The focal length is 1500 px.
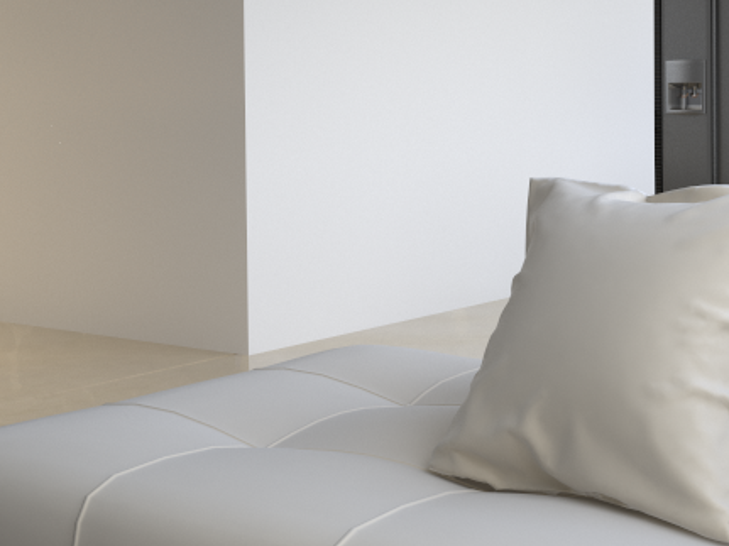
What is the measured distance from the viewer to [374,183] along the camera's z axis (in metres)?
6.78

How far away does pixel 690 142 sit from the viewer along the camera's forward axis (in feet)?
37.7

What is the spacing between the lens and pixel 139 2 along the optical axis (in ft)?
20.6

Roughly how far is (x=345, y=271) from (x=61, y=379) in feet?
5.06

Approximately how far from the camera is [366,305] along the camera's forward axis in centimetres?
679

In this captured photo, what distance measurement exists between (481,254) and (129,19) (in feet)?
7.37

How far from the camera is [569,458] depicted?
2209 mm

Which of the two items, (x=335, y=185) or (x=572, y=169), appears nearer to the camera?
(x=335, y=185)

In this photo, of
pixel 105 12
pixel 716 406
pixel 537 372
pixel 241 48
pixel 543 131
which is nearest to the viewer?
pixel 716 406

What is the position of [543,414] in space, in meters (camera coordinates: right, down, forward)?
(0.25, 0.20, 2.24)

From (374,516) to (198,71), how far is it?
4190mm

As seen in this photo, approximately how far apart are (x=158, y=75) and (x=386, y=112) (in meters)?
1.13

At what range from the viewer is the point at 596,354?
7.17 feet

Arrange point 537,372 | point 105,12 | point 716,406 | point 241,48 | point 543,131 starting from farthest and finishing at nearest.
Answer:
point 543,131 → point 105,12 → point 241,48 → point 537,372 → point 716,406

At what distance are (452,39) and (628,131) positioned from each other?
1956 mm

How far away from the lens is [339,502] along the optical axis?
2.21 meters

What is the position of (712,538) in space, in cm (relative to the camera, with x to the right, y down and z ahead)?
(44, 34, 205)

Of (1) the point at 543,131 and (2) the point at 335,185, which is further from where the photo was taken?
(1) the point at 543,131

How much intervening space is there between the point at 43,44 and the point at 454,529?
16.4 ft

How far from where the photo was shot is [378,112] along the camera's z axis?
22.2 ft

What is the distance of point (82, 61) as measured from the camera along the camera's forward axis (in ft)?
21.3

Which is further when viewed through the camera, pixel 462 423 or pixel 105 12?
pixel 105 12

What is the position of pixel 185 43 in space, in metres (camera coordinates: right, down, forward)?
(-0.74, -0.95, 6.15)
